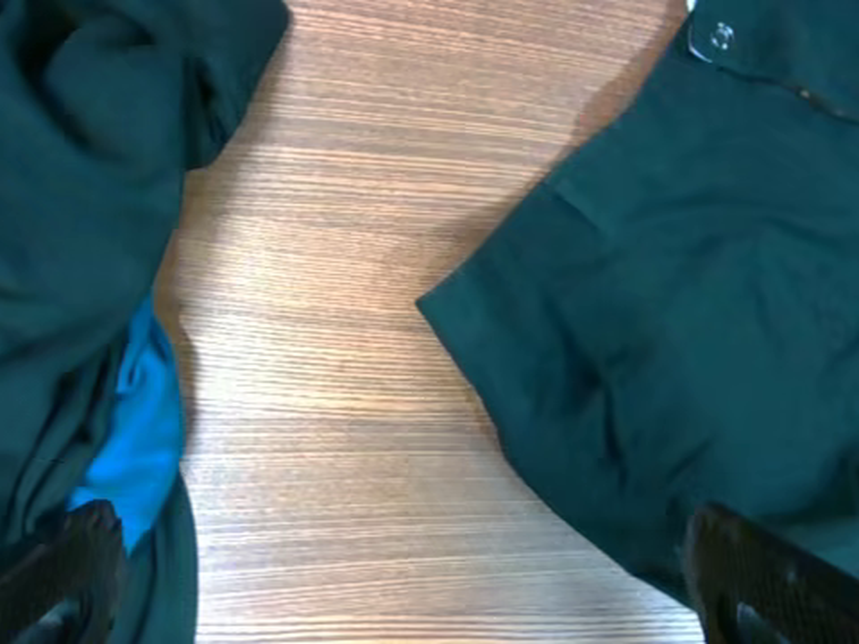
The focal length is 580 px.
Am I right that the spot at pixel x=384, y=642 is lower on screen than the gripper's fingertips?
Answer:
yes
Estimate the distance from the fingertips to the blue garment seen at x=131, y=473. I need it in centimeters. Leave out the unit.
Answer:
22
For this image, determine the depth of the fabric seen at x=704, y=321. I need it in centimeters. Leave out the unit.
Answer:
35
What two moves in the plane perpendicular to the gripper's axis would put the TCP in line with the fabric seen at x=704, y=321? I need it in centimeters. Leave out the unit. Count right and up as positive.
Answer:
+18, -8
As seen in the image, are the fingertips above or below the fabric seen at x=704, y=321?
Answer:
below
